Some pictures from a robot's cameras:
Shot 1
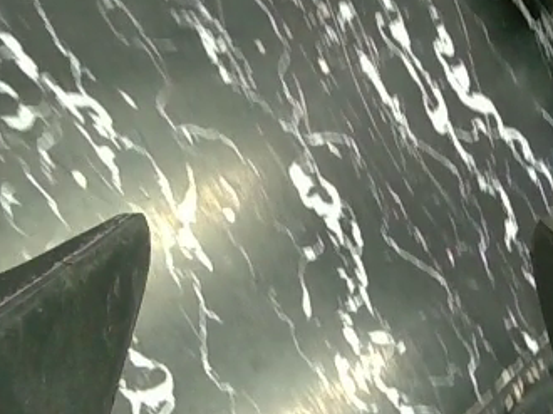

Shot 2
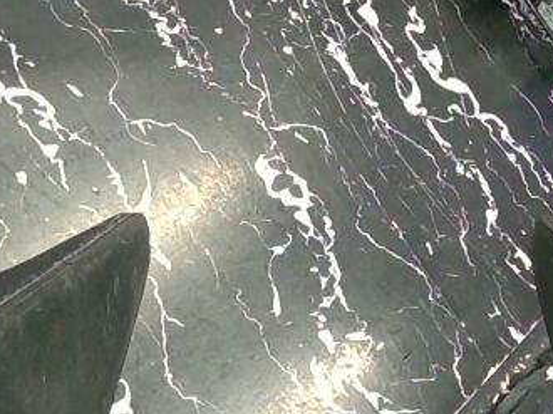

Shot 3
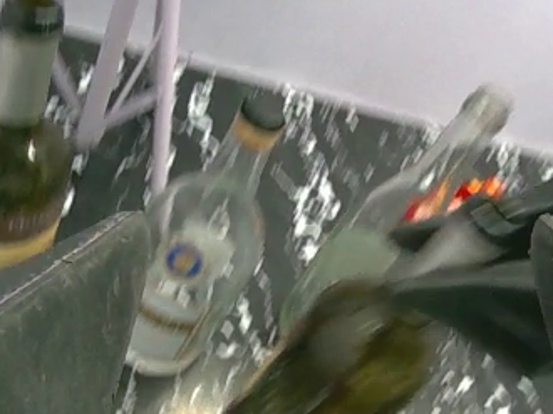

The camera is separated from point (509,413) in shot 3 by 652 mm.
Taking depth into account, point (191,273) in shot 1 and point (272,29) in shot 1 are 186 mm apart.
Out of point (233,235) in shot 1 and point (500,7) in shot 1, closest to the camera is point (233,235) in shot 1.
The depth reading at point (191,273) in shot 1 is 400 mm.
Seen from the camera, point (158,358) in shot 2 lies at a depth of 359 mm.
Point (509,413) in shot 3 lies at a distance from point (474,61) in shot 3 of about 474 mm.
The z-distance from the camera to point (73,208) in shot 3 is 620 mm.
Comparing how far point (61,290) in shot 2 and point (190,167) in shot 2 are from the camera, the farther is point (190,167) in shot 2.
